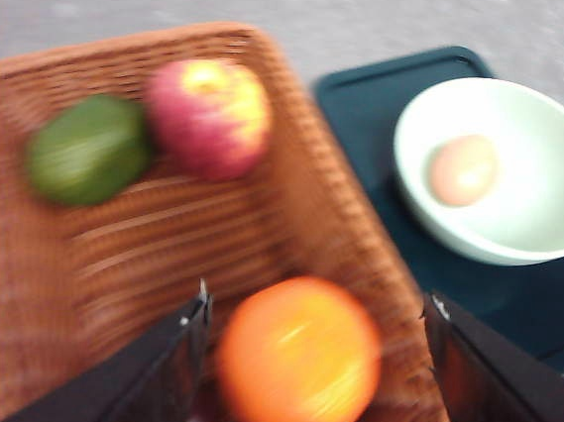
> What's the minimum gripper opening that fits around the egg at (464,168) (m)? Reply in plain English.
Maybe 0.05 m.
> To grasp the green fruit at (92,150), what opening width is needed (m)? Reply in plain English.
Something like 0.07 m.
